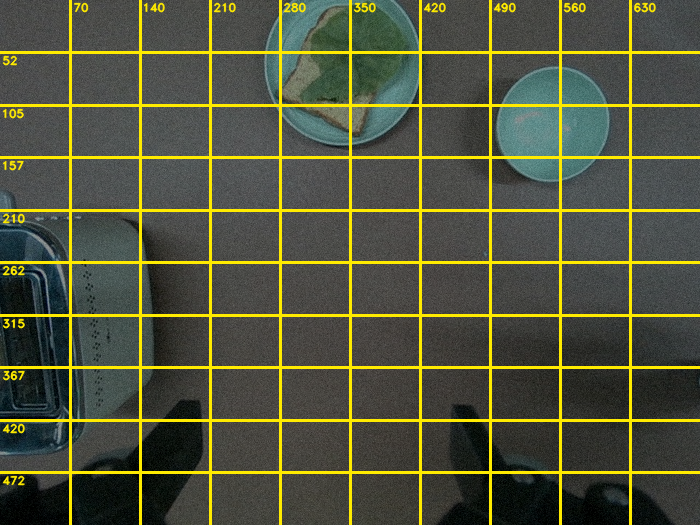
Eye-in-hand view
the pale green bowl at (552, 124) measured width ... 0.13 metres
